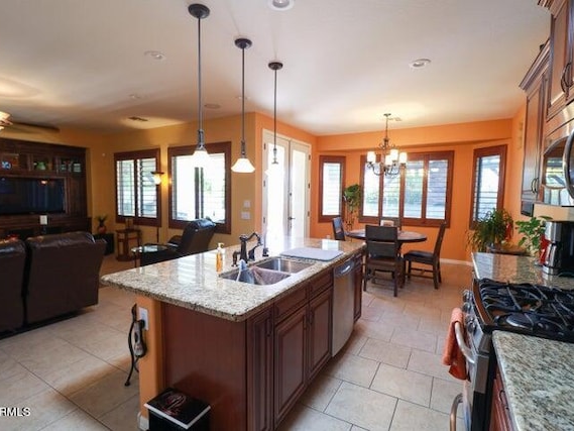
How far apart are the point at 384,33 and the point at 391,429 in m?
2.81

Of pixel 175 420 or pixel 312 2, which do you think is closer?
pixel 175 420

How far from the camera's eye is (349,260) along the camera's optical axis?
282 cm

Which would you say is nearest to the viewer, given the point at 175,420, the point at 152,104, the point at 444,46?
the point at 175,420

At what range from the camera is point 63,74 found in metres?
3.28

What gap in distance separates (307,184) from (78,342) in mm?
4828

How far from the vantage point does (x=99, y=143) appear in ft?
22.1

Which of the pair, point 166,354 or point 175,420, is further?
point 166,354

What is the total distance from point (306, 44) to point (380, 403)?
285 cm

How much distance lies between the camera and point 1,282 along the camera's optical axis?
277cm

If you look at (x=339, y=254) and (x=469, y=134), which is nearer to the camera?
(x=339, y=254)

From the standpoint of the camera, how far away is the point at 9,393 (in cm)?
213

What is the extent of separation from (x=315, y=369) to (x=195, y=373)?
37.1 inches

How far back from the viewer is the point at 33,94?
393cm

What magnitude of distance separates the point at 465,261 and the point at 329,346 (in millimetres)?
4910

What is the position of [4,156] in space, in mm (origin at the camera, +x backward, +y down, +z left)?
(-5497, -1076, 5210)

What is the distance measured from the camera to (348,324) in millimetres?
2892

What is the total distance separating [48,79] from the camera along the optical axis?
342cm

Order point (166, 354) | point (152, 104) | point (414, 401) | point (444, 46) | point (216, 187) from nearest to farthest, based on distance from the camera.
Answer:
point (166, 354)
point (414, 401)
point (444, 46)
point (152, 104)
point (216, 187)

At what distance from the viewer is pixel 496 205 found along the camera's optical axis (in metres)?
5.43

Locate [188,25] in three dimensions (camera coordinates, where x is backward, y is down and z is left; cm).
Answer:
(-233, -145, 76)

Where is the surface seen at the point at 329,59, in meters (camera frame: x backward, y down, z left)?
(-2.86, -1.46, -0.39)

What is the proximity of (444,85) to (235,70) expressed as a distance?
2352mm
